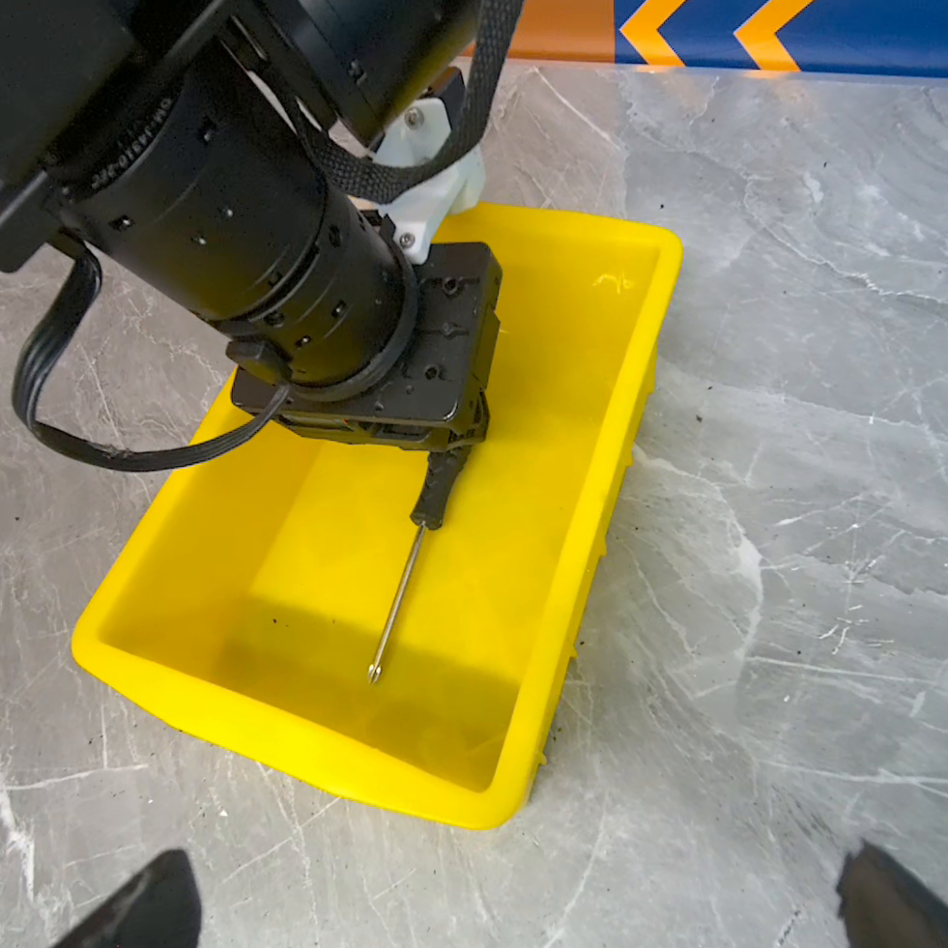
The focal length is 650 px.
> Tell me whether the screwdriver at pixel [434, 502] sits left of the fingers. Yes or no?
Yes
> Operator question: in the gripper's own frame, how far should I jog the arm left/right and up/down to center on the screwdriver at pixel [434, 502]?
Left: 45 mm, down: 45 mm
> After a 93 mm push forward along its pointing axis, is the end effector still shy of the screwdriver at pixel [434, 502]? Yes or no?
Yes
